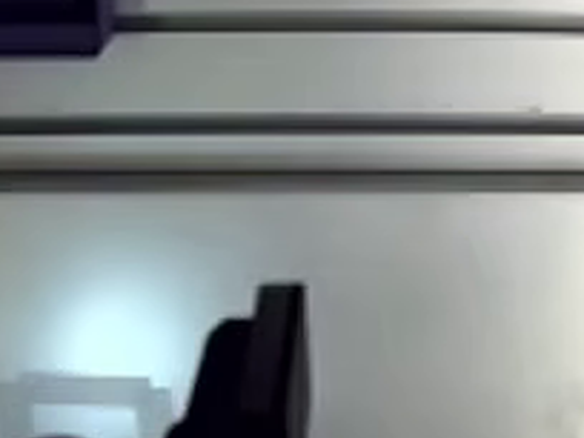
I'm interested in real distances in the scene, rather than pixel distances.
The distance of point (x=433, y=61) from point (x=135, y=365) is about 9 inches.
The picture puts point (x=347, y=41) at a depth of 20 inches.
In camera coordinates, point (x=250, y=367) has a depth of 6 inches.
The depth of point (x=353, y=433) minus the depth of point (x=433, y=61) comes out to 3 inches.
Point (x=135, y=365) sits 22 inches from the camera.
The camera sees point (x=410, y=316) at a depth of 22 inches.
